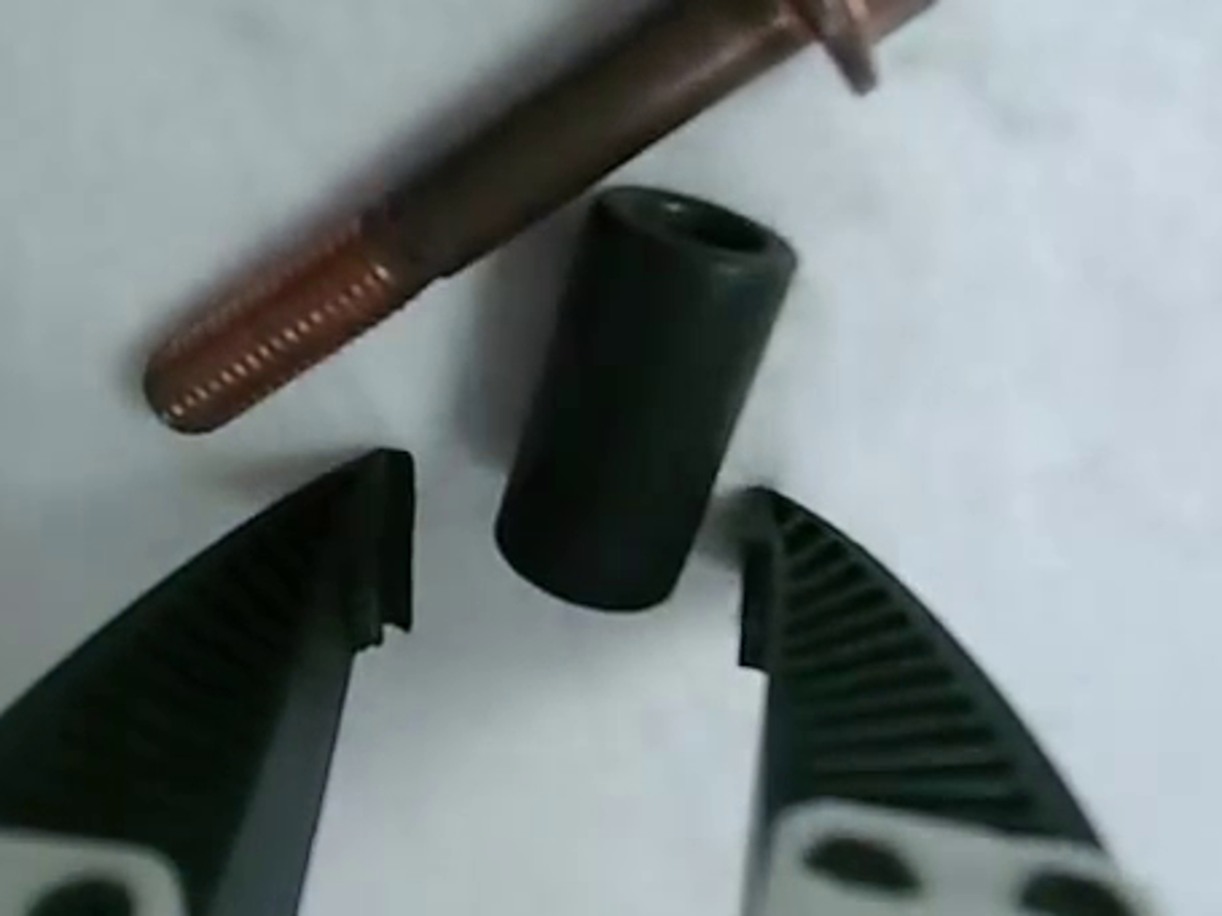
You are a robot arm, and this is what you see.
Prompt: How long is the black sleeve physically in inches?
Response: 1.7

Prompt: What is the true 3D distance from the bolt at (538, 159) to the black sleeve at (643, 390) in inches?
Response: 1.0

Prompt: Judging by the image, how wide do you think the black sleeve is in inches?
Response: 0.8

